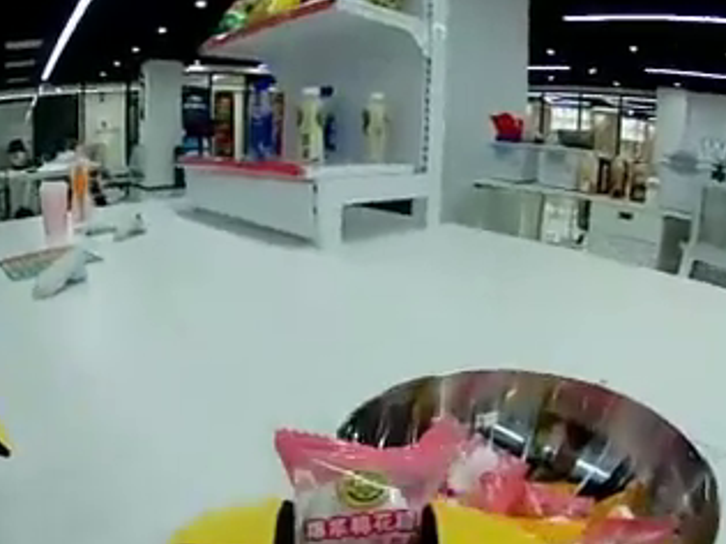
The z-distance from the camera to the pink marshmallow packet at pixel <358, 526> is 0.103 meters.
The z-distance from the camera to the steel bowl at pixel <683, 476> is 0.199 meters.
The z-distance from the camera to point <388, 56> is 1.172 meters.
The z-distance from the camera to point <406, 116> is 1.188 meters.
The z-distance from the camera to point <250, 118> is 1.200 meters.
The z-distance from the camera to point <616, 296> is 0.741 meters.
